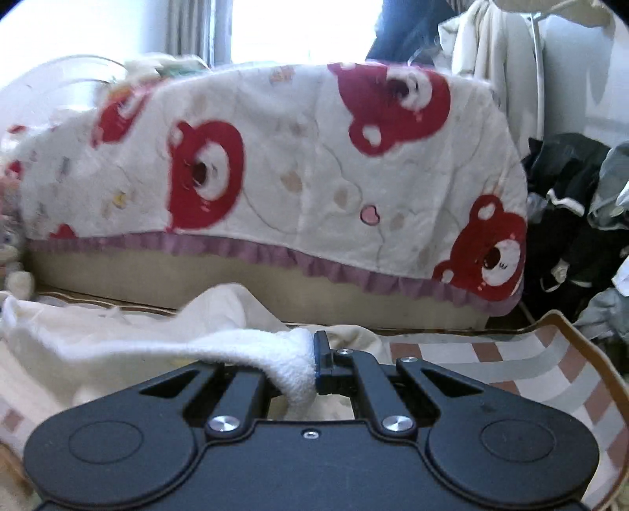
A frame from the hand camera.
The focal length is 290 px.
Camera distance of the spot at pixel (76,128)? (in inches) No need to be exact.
21

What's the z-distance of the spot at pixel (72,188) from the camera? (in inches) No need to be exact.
22

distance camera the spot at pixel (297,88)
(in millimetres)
447

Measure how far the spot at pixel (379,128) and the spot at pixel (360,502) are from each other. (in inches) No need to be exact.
21

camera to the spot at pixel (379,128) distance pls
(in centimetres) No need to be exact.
46

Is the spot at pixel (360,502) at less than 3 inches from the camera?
yes

